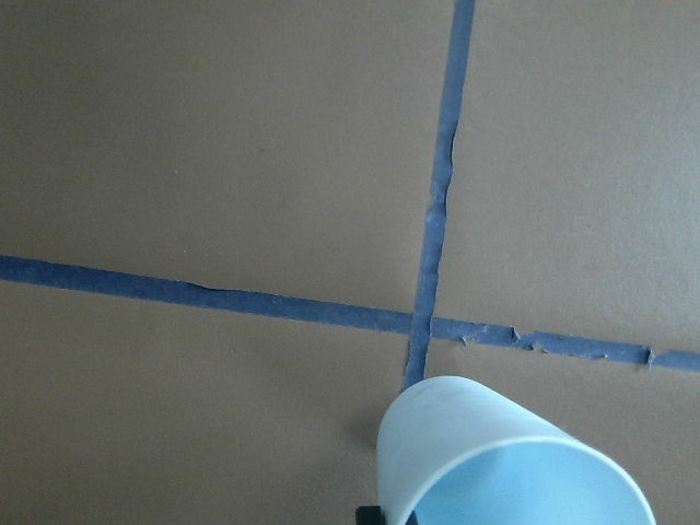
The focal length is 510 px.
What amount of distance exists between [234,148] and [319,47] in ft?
0.194

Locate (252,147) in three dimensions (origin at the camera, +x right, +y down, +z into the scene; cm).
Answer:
(-4.2, -5.1, 21.9)

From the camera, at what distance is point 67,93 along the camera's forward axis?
0.669 feet

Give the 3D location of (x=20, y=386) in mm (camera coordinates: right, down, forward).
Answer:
(-130, 48, 200)

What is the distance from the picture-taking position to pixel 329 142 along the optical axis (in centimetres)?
22.6

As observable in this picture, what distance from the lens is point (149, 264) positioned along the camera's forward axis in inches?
8.28

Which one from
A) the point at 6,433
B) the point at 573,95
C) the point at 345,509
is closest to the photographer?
the point at 6,433

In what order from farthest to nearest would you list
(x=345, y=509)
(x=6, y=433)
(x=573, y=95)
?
(x=573, y=95) → (x=345, y=509) → (x=6, y=433)

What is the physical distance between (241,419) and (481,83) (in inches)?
7.43

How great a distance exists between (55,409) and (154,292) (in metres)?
0.060

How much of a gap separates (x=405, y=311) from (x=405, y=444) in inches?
2.61

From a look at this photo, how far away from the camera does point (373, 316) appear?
230 mm

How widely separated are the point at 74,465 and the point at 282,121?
166mm

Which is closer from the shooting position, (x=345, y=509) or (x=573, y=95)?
(x=345, y=509)

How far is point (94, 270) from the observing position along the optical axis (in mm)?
206

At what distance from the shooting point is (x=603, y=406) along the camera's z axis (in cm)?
25.5

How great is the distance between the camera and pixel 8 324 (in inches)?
7.85

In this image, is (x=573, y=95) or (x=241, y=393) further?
(x=573, y=95)

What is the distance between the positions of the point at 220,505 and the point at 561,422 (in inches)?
6.48

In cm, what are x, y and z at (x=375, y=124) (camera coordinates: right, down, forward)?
(1.1, -6.4, 23.1)

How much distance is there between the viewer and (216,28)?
21.6 cm

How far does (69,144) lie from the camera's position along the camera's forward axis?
0.669 feet
